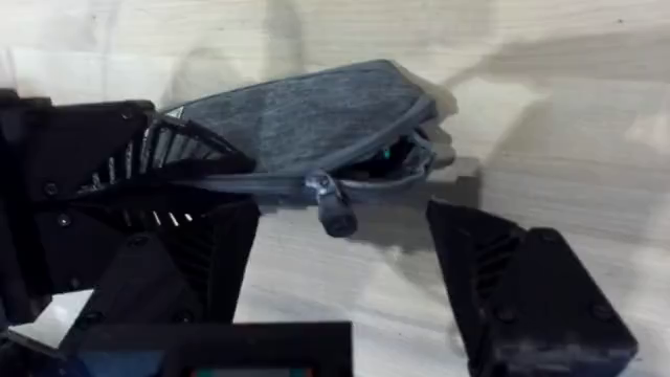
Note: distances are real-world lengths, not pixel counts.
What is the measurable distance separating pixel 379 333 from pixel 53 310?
38.1 cm

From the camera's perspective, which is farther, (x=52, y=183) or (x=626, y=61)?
(x=626, y=61)

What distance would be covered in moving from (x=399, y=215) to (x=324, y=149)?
101 millimetres

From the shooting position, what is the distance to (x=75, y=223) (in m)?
0.171

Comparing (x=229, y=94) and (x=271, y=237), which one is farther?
(x=271, y=237)

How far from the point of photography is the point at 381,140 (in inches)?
7.33

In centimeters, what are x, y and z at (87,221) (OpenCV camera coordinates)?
(-11.4, 1.7, 17.2)

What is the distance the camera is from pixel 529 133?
231mm

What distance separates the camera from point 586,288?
11.7cm

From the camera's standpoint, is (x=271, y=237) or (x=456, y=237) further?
(x=271, y=237)

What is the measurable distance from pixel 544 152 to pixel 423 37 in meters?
0.103

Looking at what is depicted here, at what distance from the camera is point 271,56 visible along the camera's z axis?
28.0 cm

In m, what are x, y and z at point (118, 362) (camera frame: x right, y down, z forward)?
(-0.055, 0.045, 0.095)

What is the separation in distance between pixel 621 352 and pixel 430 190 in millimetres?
165

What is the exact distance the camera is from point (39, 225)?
0.167m

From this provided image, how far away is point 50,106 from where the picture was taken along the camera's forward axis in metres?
0.164

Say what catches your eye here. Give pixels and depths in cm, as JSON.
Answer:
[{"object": "bag", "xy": [304, 115], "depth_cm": 20.8}]

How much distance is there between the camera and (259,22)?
10.97 inches
